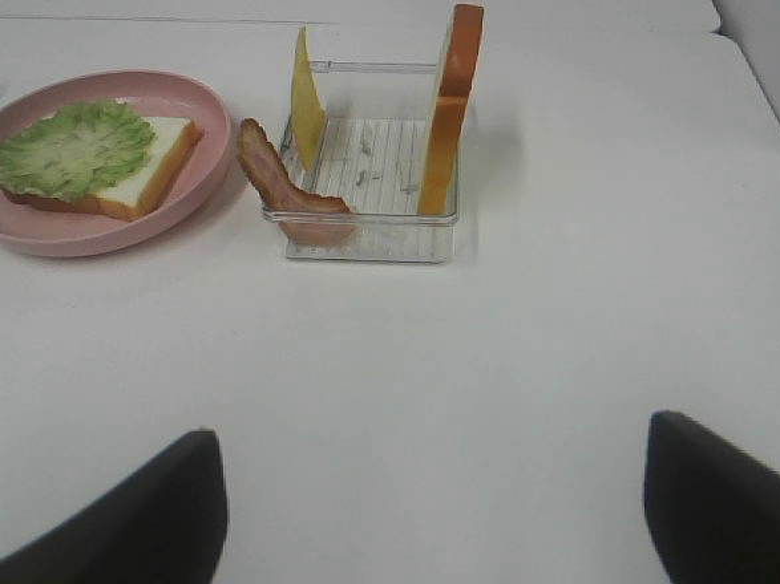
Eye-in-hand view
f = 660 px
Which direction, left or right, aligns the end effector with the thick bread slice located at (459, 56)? right
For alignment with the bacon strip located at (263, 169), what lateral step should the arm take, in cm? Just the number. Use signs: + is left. 9.9
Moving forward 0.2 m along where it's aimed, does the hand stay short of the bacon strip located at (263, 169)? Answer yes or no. Yes
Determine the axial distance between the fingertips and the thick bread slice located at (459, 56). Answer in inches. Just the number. 13.8
